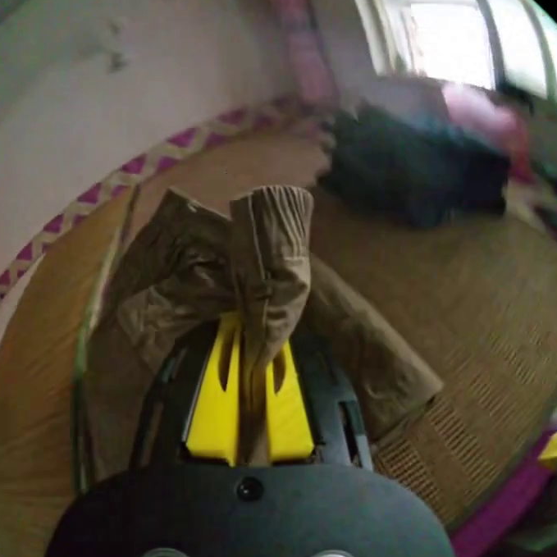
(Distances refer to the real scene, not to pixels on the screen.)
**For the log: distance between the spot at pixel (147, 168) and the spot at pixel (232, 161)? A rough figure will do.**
83cm

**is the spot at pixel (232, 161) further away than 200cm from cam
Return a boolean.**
false

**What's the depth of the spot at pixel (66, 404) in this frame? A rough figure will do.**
27cm

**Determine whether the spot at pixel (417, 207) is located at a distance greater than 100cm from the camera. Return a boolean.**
false

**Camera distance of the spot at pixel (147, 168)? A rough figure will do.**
140cm

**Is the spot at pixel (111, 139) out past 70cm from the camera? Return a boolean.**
true

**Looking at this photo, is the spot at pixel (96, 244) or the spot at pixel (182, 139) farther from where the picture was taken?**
the spot at pixel (182, 139)

